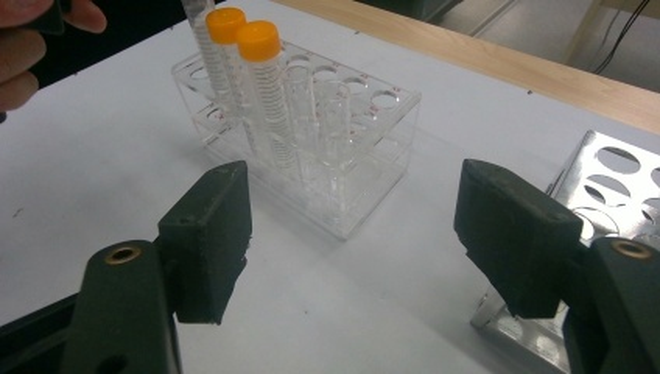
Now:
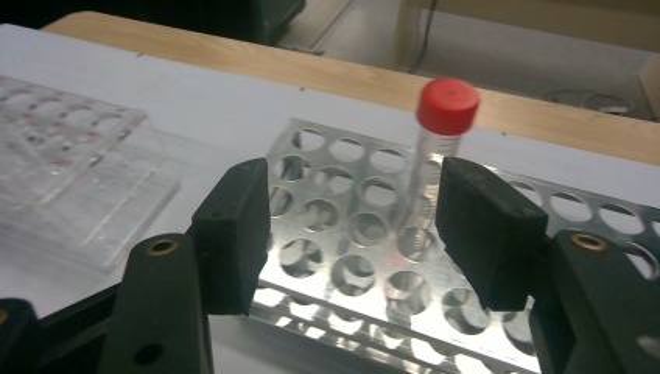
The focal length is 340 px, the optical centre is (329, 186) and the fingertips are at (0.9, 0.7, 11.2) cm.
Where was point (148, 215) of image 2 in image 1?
[379, 197]
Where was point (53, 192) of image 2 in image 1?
[348, 160]
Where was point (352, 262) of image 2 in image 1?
out of view
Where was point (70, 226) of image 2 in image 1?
[344, 195]
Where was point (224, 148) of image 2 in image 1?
[449, 142]
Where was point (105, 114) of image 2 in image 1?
[380, 91]
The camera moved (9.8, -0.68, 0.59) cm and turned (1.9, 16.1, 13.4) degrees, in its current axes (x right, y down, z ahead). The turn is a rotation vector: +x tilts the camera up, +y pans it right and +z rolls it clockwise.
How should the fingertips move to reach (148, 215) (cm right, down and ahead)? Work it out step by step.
In image 1: (379, 197)
Lens distortion: small
Corrected for the turn = (379, 197) rotated by (-1.9, -16.1, -13.4) degrees = (286, 208)
Disparity in x = 286 - 148 = 138 px
Pixels from centre = 286 - 329 = -43 px
Depth = (focal length * move right - pixels from centre * move ahead) / disparity = (340 * 9.8 - (-43) * 0.59) / 138 = (3332 - (-25.37)) / 138 = 3357.37 / 138 = 24.3 cm
Right of the camera = (x - centre x) * depth / focal length = (148 - 329) * 24.3 / 340 = -12.9 cm
Down from the camera = (y - centre y) * depth / focal length = (215 - 186) * 24.3 / 340 = 2.1 cm
Offset = (right, down, depth) - fingertips = (-12.9, 2.1, 24.3) - (0.9, 0.7, 11.2) = (-13.8, 1.4, 13.1) cm
Between the fingers? no
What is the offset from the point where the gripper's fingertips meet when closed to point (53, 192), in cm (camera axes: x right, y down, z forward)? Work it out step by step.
In image 1: (348, 160)
Lens distortion: small
Corrected for the turn = (348, 160) rotated by (-1.9, -16.1, -13.4) degrees = (247, 178)
Disparity in x = 247 - 53 = 194 px
Pixels from centre = 247 - 329 = -82 px
Depth = (focal length * move right - pixels from centre * move ahead) / disparity = (340 * 9.8 - (-82) * 0.59) / 194 = (3332 - (-48.38)) / 194 = 3380.38 / 194 = 17.4 cm
Right of the camera ≈ -14.3 cm
Down from the camera ≈ 0.3 cm
Offset = (right, down, depth) - fingertips = (-14.3, 0.3, 17.4) - (0.9, 0.7, 11.2) = (-15.2, -0.4, 6.2) cm
Between the fingers? no
